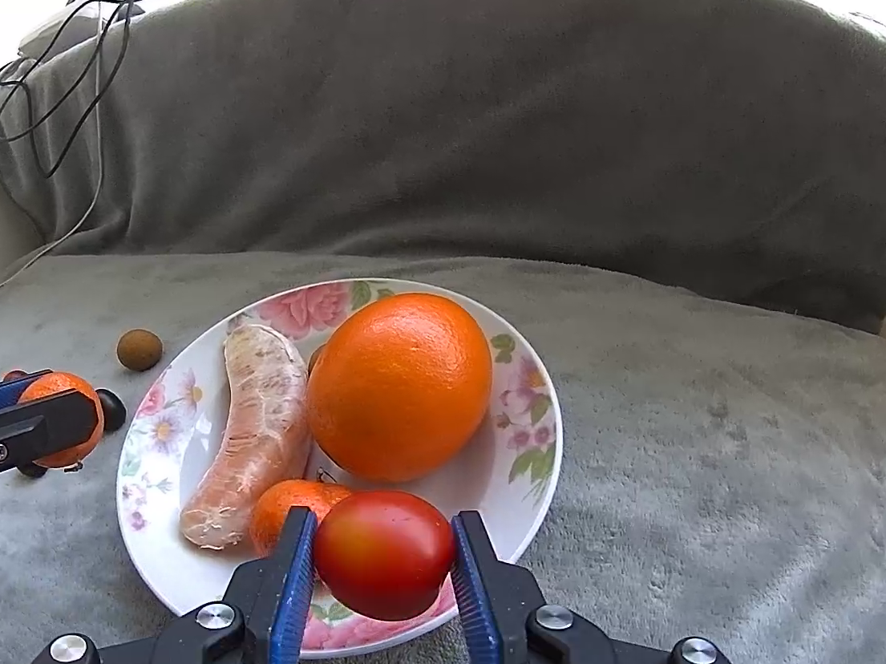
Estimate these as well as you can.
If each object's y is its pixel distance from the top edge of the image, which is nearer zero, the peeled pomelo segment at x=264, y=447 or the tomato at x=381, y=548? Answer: The peeled pomelo segment
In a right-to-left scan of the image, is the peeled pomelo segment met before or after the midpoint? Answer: After
